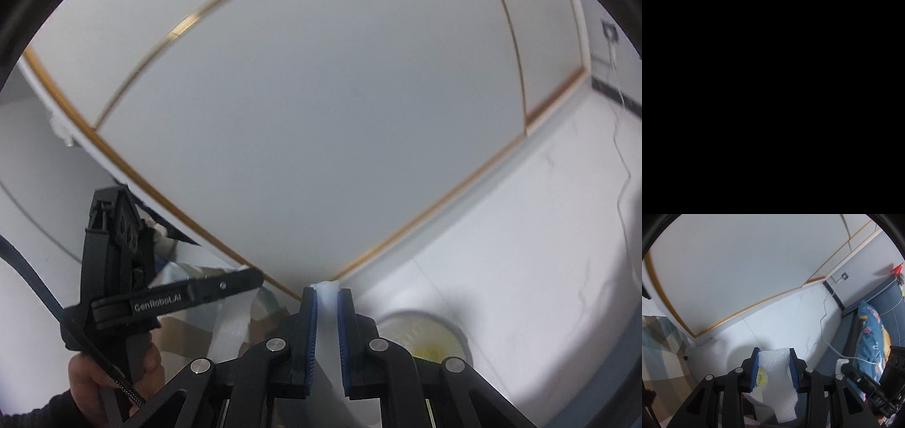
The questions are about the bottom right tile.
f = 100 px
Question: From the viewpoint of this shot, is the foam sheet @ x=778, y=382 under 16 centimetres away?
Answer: Yes.

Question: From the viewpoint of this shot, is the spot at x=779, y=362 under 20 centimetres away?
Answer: Yes.

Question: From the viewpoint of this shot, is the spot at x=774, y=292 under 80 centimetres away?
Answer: Yes.

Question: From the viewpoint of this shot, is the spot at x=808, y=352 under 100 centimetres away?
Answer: Yes.

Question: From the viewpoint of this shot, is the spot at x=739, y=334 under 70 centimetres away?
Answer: Yes.

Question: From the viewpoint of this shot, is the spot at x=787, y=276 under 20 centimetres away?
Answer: No.

